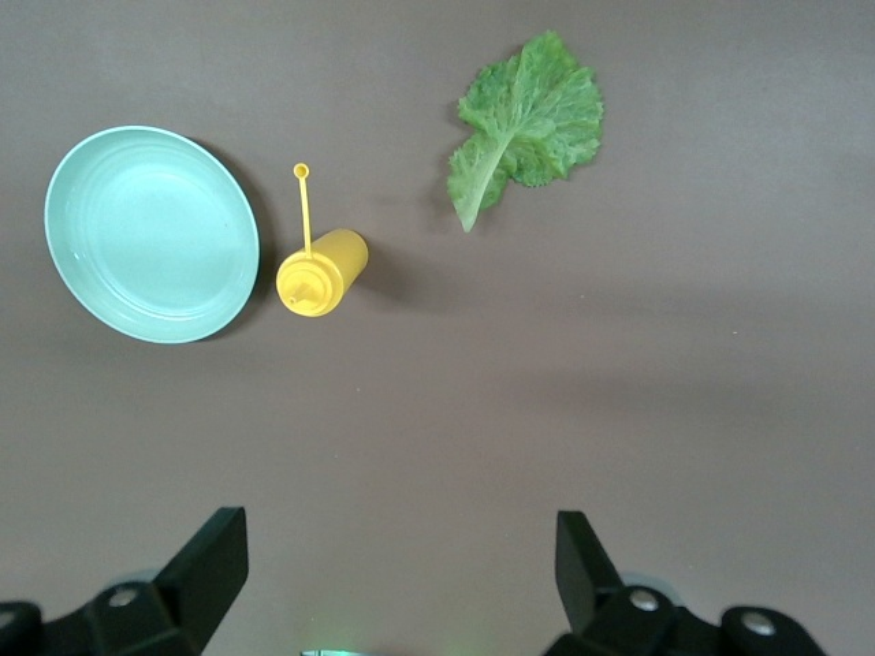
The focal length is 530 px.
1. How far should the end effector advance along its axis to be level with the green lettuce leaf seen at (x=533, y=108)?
30.9 cm
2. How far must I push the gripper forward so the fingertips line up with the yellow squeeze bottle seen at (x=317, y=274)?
20.8 cm
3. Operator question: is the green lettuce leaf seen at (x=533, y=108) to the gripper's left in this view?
no
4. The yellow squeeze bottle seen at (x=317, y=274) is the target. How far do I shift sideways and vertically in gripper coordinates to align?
left by 7.1 cm; up by 7.5 cm
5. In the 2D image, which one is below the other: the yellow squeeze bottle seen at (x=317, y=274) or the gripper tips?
the gripper tips
